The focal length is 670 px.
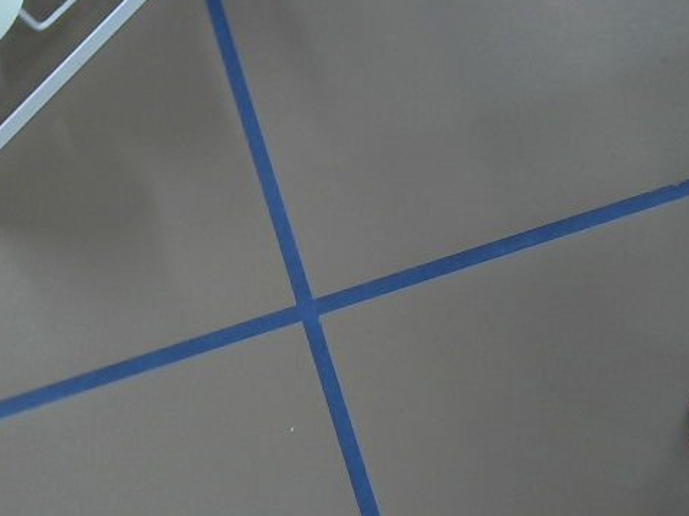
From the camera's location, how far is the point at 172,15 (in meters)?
0.431

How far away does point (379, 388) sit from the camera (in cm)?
38.6

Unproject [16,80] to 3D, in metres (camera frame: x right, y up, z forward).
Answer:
(-0.204, 0.111, 0.422)

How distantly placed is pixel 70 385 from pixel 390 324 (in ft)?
0.619

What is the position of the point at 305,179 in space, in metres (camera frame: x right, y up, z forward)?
(-0.024, 0.047, 0.409)

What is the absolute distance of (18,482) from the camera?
379 millimetres

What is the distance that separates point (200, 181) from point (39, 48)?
0.135 metres

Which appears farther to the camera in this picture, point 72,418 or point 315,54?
point 315,54

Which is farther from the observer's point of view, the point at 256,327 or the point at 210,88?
the point at 210,88

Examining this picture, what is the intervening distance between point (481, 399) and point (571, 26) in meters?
0.240

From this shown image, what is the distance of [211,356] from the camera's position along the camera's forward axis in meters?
0.391

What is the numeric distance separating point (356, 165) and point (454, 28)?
0.361ft

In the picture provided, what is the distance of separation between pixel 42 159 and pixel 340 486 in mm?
265

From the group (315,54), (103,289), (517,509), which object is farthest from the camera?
(315,54)

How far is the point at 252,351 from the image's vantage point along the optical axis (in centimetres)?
39.1

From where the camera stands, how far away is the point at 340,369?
388 millimetres

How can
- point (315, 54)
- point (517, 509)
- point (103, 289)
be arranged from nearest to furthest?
1. point (517, 509)
2. point (103, 289)
3. point (315, 54)

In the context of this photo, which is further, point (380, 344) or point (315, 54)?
point (315, 54)

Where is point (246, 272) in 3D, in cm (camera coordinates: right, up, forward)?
(-5.8, -0.9, 39.9)

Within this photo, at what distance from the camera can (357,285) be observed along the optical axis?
0.397 metres

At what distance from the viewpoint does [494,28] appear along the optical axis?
42.6cm

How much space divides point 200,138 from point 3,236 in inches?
5.16

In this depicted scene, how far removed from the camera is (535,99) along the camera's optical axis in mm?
417
